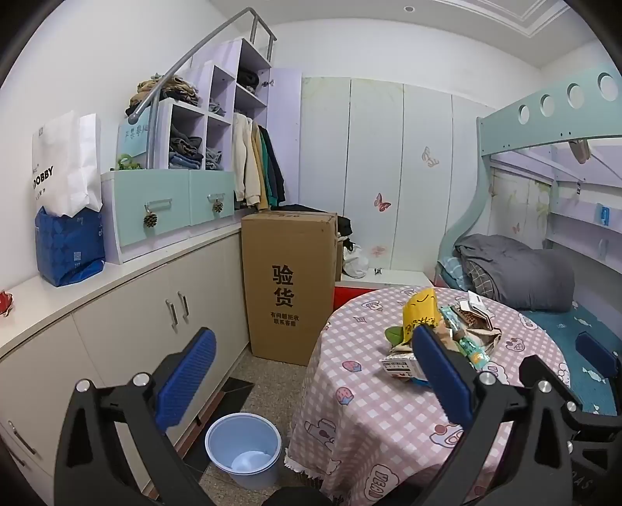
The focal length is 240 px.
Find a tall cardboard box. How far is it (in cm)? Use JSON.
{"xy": [288, 250], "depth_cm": 110.7}
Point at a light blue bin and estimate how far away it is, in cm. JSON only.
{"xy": [243, 443], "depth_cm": 68.9}
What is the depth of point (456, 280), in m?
1.392
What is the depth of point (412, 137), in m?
1.466
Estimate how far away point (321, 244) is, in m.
1.076
